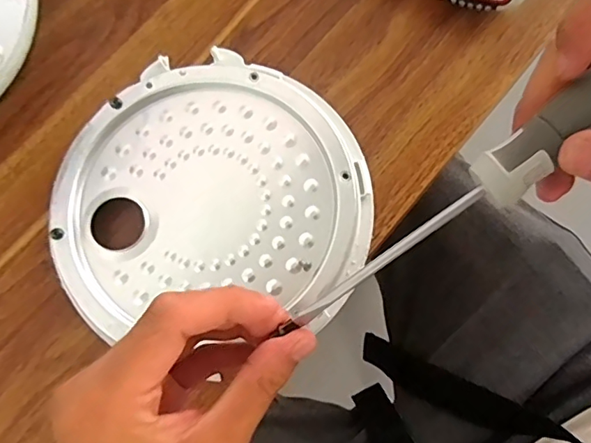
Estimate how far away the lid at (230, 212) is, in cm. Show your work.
Endpoints: (51, 195), (373, 195)
Physical size ~ 20.2 cm
Size in the image = 373 - 51 = 322 px
Focal length ~ 520 px
Depth = focal length * physical size / size in the image = 520 * 20.2 / 322 = 32.6 cm
